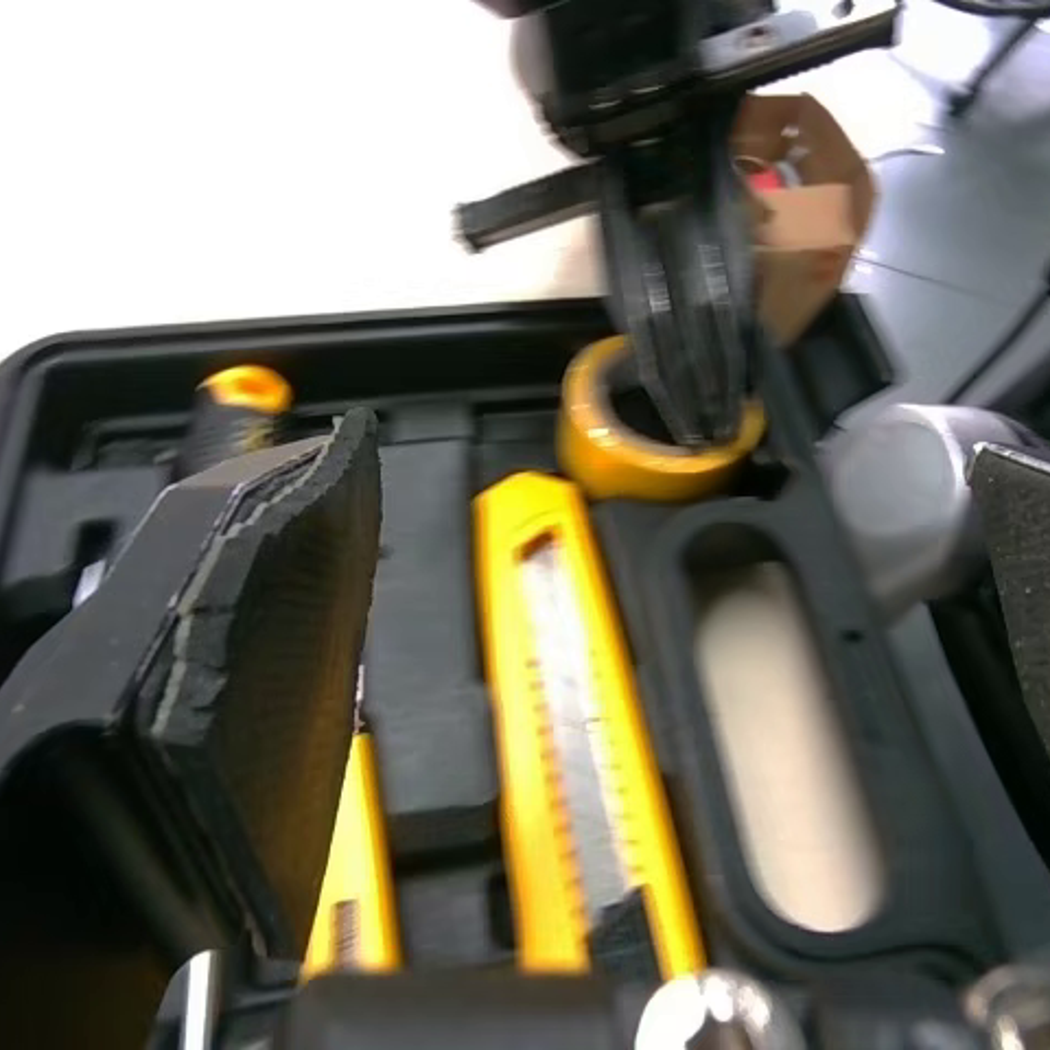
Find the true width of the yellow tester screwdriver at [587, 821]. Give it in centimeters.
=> Something like 3.4 cm.
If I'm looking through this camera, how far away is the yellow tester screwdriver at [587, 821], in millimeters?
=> It's 182 mm away.
